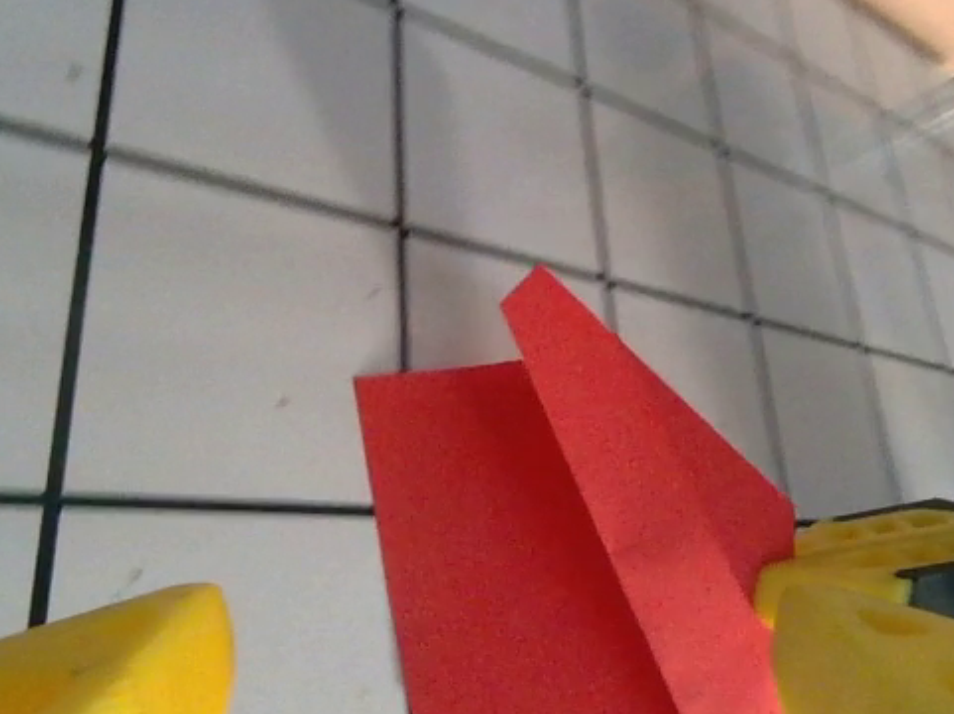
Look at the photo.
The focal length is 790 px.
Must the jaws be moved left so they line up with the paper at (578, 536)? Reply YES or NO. NO
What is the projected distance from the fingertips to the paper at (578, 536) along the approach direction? Something like 13.8 cm.
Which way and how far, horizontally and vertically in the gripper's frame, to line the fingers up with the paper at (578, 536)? It's 2.8 cm to the right and 10.4 cm down in the gripper's frame.
